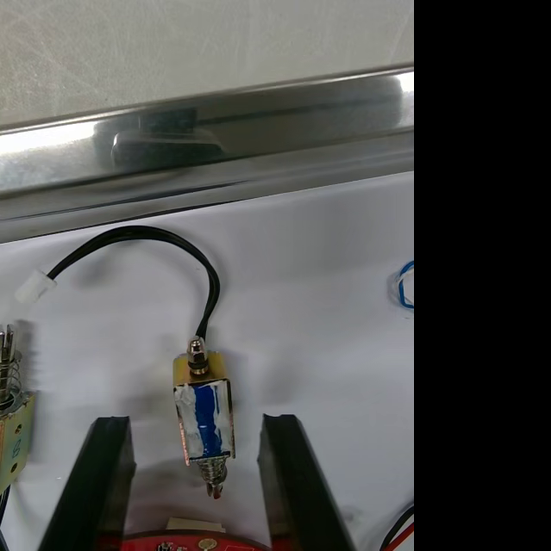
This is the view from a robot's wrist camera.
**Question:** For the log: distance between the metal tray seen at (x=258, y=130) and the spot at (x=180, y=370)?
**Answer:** About 2.7 inches.

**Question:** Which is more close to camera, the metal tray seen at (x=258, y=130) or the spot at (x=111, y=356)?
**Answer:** The nearer one is the metal tray seen at (x=258, y=130).

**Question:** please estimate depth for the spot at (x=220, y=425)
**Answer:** It's roughly 3.8 inches from the lens.

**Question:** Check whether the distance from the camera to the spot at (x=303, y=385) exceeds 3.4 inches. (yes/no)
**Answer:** yes

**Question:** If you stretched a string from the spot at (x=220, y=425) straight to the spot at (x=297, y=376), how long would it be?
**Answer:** The distance is about 1.3 inches.

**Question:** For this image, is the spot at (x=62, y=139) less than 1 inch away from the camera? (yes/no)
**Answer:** no

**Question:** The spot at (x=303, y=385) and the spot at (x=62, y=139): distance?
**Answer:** Best guess: 4.0 inches.

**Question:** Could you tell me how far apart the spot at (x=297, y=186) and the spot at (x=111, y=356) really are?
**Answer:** roughly 2.9 inches

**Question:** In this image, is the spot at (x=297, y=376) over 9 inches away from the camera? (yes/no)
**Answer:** no

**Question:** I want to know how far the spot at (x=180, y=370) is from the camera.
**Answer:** That's 3.9 inches.

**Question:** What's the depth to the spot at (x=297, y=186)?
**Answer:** The camera is 3.8 inches from the spot at (x=297, y=186).

